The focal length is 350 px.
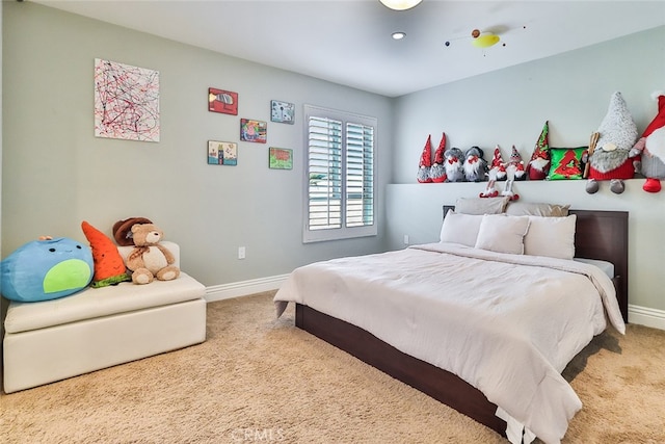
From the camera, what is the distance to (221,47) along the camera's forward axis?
3305mm

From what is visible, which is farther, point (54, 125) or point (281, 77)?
point (281, 77)

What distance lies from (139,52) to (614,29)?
4.03 m

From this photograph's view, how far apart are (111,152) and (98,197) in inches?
15.3

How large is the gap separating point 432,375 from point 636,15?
122 inches

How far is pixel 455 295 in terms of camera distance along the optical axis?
6.12 feet

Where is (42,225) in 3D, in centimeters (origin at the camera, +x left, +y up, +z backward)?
(223, -2, -266)

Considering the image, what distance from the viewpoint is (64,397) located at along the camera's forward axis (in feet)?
5.99

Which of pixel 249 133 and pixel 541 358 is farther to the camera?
pixel 249 133

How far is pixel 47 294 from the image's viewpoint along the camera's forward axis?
209 cm

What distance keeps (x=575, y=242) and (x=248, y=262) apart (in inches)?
126

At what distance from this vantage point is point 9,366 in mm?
1834

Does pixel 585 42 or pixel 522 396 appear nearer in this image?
pixel 522 396

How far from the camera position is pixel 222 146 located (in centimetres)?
348

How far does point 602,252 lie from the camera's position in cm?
305

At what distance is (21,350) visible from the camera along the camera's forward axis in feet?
6.12

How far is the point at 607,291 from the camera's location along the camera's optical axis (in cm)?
230

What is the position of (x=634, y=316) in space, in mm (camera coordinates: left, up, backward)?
(-2584, -810, -2967)

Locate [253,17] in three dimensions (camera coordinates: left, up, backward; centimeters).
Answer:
(63, 161, -273)

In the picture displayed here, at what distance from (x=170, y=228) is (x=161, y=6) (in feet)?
5.90

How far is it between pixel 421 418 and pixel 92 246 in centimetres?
239

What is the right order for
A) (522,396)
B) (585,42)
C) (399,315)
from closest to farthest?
1. (522,396)
2. (399,315)
3. (585,42)

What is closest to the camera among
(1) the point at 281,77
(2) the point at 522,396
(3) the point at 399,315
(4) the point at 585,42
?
(2) the point at 522,396
